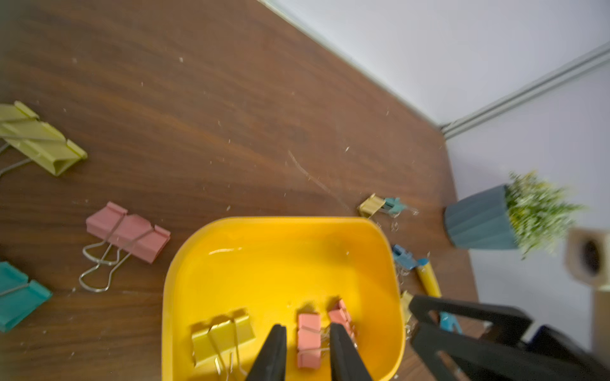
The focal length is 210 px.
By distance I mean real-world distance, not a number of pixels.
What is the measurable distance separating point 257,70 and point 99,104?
193mm

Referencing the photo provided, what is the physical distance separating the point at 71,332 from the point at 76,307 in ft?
0.051

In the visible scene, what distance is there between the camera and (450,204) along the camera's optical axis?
55.2 cm

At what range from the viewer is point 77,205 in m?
0.172

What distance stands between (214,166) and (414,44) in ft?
1.511

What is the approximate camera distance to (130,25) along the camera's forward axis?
22.8 centimetres

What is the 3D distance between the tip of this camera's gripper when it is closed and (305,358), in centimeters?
17.9

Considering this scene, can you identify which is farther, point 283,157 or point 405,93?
point 405,93

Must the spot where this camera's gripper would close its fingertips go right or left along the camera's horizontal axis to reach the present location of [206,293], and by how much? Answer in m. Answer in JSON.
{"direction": "left", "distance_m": 0.096}

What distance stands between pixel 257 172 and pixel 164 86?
0.131 meters

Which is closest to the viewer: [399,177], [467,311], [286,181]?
[467,311]

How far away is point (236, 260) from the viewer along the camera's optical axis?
230 mm

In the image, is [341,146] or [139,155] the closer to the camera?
[139,155]

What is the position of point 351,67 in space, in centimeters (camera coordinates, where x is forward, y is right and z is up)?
(45.8, 9.9, 27.6)

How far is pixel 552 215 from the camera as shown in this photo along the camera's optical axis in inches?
15.47

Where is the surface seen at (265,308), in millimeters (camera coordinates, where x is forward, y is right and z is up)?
(235, -43, -106)

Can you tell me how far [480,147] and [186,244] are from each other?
772 millimetres

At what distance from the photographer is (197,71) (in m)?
0.259

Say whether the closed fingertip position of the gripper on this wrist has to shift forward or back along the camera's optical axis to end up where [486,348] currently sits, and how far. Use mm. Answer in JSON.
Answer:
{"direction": "forward", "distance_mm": 25}

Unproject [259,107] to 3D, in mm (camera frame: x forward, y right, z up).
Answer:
(298, -64, 127)

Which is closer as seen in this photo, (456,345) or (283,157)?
(456,345)

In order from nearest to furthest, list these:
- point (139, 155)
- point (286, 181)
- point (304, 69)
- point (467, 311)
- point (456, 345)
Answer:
point (456, 345) → point (467, 311) → point (139, 155) → point (286, 181) → point (304, 69)

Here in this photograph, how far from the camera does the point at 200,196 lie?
227 millimetres

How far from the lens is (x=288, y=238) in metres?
0.259

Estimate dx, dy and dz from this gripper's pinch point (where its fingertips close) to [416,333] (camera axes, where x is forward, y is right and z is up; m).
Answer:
(0.044, 0.072, -0.028)

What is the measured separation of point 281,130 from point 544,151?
0.649m

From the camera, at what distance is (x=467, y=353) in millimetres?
124
